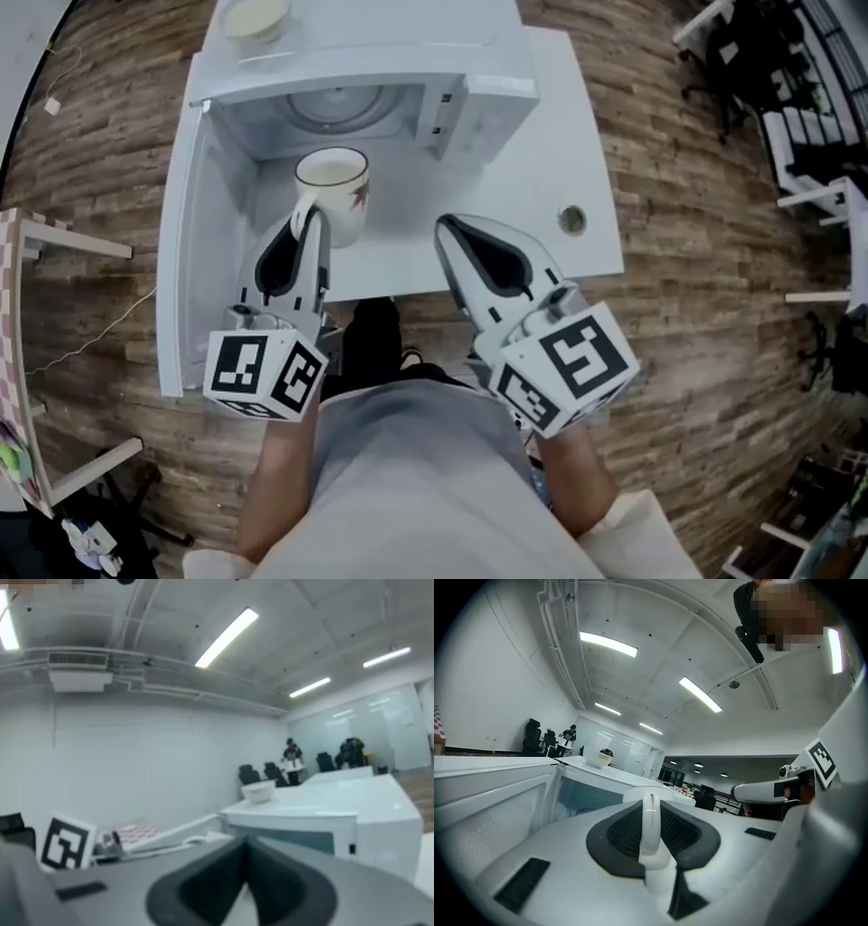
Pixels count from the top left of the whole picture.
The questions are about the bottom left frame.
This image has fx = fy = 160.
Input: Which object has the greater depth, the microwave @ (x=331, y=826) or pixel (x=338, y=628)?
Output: pixel (x=338, y=628)
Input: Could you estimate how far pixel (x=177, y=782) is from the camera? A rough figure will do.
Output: 311 centimeters
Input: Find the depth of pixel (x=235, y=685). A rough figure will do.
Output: 423 centimeters
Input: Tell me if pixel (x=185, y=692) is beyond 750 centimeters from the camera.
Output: no
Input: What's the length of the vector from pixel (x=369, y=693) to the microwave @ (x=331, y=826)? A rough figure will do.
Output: 536 centimeters
